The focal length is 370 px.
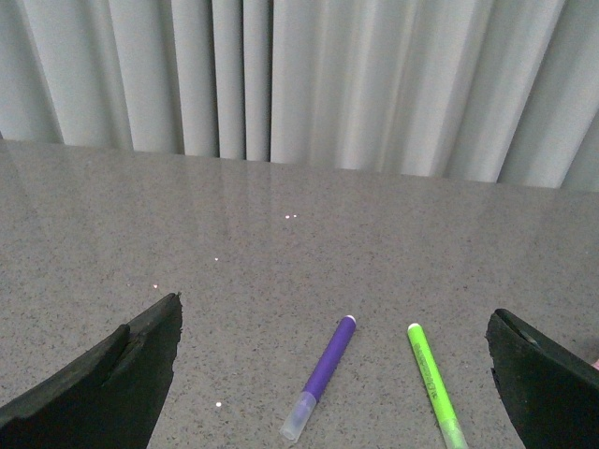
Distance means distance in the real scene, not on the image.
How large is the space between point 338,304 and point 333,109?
0.387 meters

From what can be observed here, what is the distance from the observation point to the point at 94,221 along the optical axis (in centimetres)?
52.2

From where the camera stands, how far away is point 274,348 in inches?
13.93

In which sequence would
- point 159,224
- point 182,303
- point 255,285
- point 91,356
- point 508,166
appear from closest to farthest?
point 91,356
point 182,303
point 255,285
point 159,224
point 508,166

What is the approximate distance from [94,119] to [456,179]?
2.330 feet

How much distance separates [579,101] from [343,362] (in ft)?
1.938

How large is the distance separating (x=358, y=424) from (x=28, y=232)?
0.478 meters

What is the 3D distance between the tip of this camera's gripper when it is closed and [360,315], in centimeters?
30.5

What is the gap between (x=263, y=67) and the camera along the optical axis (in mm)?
606

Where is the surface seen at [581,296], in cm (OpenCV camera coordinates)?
(33.1, 7.9, 43.4)

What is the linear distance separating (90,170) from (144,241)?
0.888 feet

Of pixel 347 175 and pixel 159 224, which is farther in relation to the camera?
pixel 347 175

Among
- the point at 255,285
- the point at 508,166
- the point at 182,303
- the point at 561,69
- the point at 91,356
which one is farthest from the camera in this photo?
the point at 508,166

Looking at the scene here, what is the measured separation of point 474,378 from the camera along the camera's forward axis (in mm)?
335

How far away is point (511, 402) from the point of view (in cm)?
8.8

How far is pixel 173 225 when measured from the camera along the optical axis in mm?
518

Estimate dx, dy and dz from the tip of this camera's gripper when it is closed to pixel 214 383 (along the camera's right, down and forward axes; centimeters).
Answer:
(-8.1, 11.1, 21.8)

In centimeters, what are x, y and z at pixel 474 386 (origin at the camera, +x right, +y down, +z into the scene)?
(15.5, 13.9, 32.8)

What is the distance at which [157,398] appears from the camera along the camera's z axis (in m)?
0.088

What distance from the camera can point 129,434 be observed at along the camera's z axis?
0.252 ft

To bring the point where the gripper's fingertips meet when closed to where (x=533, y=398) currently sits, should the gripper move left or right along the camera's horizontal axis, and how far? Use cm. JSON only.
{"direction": "right", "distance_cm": 4.3}

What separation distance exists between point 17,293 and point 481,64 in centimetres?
72.3

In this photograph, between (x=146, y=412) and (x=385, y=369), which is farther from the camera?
(x=385, y=369)

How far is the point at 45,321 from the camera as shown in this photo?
36.9 cm

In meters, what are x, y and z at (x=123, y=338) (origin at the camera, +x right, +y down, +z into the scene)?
(-0.037, 0.023, 0.077)

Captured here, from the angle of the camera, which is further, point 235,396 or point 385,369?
point 385,369

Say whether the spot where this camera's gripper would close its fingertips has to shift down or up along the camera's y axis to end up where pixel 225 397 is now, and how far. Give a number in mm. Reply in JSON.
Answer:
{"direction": "down", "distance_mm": 118}
